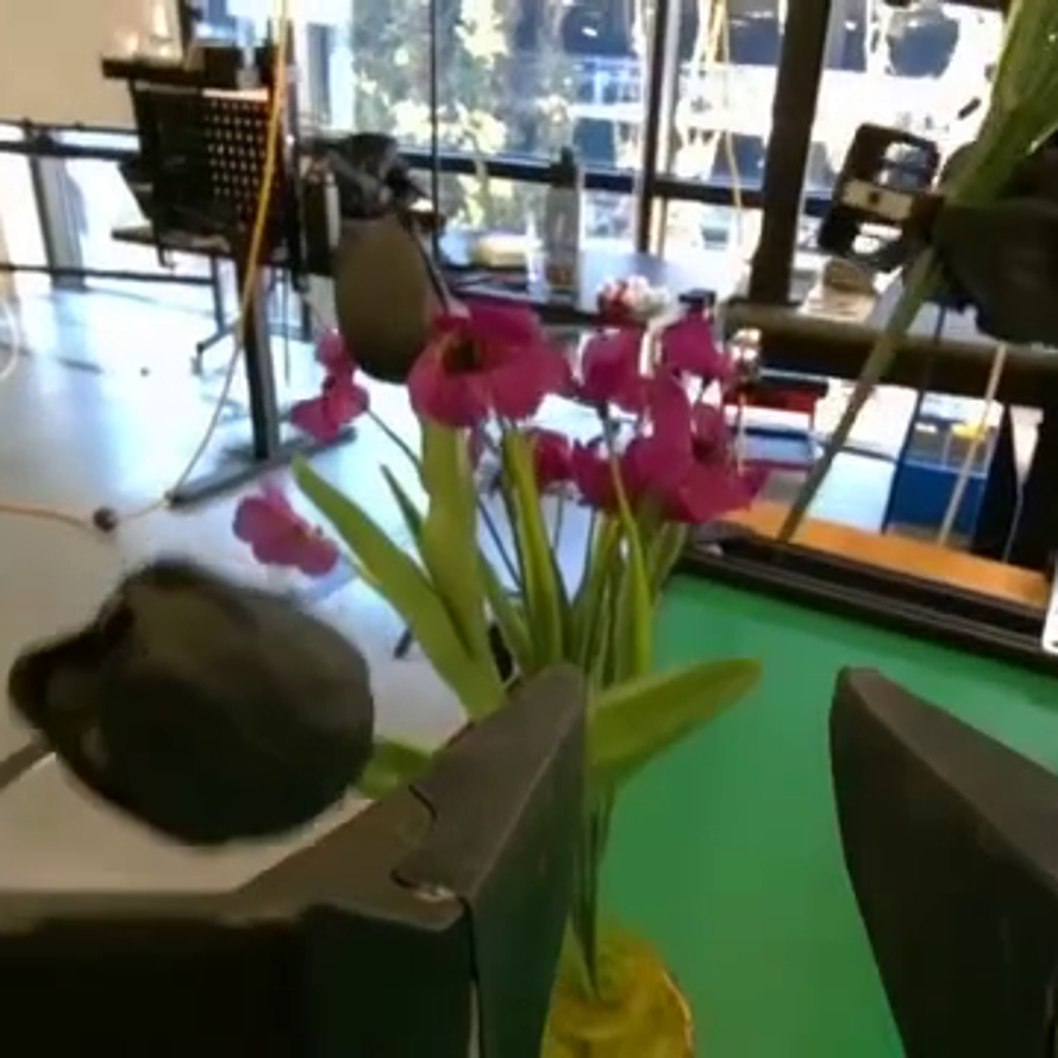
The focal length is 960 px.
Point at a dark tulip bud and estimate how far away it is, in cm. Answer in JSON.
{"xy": [198, 700], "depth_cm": 11.4}
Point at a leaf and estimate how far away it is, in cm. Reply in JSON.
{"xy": [650, 709], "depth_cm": 17.8}
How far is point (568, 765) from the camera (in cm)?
8.3
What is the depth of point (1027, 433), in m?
1.041
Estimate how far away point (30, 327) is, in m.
4.195
